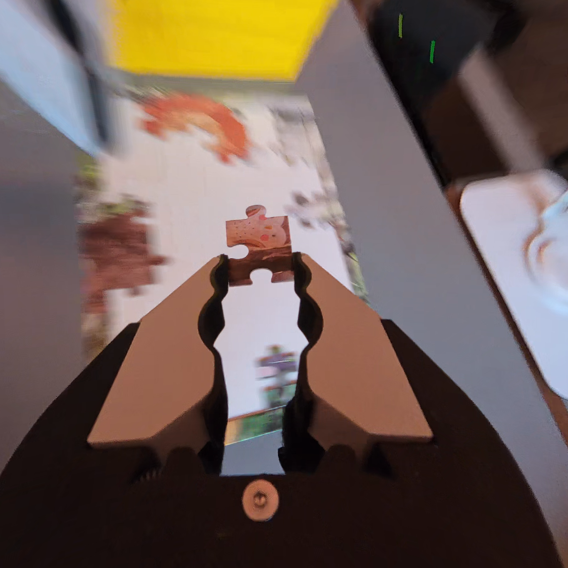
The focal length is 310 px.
Query: whats closer to the camera the surface at (491, 9) or the surface at (186, 196)
Result: Pretty sure it's the surface at (186, 196).
Query: Is the camera more than 10 centimetres away from the surface at (313, 20)?
Result: yes
Query: In this image, which is closer: the surface at (304, 285) or the surface at (94, 434)?
Result: That would be the surface at (94, 434).
Query: Which of these is closer to the viewer: the surface at (411, 445) or the surface at (508, 432)?
Result: Closer: the surface at (411, 445)
